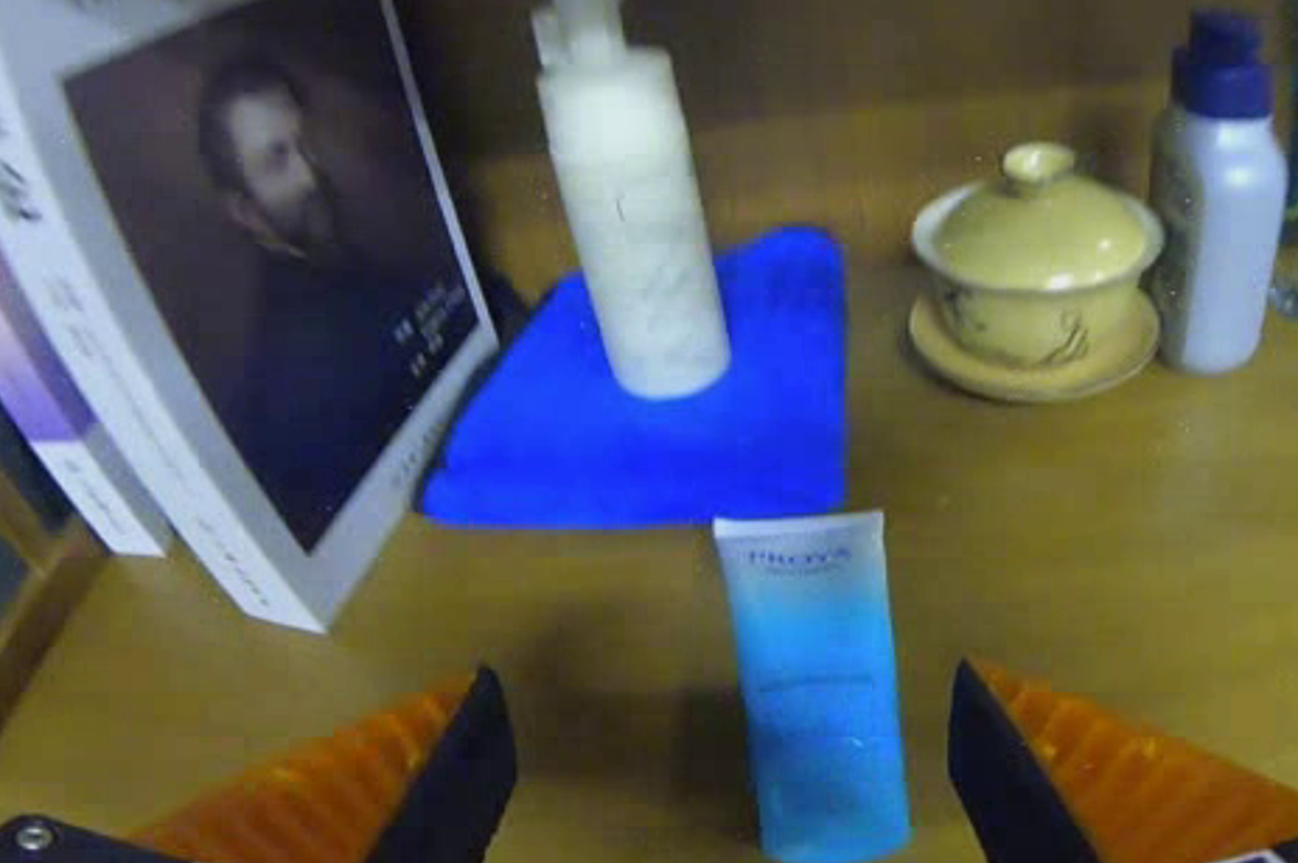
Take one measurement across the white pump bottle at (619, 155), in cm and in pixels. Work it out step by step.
Physical span ≈ 4.2 cm
Edge pixels: (552, 171), (689, 140)
Apparent span = √((689 − 552)² + (171 − 140)²) = 140 px
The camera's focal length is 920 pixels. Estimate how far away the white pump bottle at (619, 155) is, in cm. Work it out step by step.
Depth = focal length × physical span / apparent span = 920 × 4.2 / 140 = 27.6 cm
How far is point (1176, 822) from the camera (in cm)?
8.2
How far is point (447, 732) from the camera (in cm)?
11.9
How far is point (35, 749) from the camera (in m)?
0.20
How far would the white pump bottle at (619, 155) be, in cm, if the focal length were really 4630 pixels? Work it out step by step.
Depth = focal length × physical span / apparent span = 4630 × 4.2 / 140 = 138.9 cm
